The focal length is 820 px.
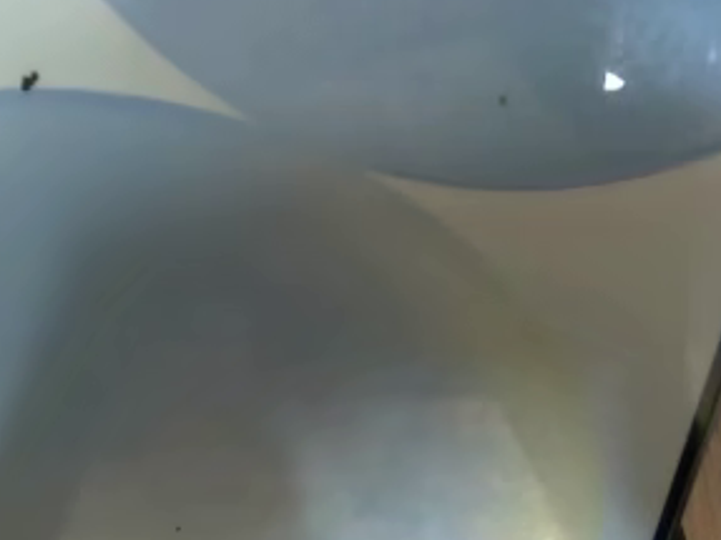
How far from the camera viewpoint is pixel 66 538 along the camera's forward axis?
0.270 feet

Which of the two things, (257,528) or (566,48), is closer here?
(566,48)

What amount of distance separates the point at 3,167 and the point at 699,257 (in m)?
0.057

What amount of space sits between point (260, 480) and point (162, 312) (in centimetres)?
2.1

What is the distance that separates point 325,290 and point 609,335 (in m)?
0.025

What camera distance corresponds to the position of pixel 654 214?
0.067 metres

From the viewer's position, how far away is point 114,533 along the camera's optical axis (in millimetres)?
82

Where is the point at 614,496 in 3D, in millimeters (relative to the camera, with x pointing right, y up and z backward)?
(25, -23, -82)

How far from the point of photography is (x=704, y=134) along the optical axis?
0.064 metres

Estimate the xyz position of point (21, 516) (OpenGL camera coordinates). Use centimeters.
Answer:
(-3.5, -2.5, -8.1)

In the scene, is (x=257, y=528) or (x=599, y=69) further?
(x=257, y=528)

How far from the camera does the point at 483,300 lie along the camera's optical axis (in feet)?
0.232

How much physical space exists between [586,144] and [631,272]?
0.042ft

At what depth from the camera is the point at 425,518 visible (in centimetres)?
8.3

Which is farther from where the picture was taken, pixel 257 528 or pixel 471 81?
pixel 257 528

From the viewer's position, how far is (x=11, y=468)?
0.078m

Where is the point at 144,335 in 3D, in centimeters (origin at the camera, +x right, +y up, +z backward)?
(-1.9, -0.6, -7.1)

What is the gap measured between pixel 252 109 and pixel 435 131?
0.046 ft

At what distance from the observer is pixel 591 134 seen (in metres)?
0.064

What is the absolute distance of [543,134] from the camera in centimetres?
6.4
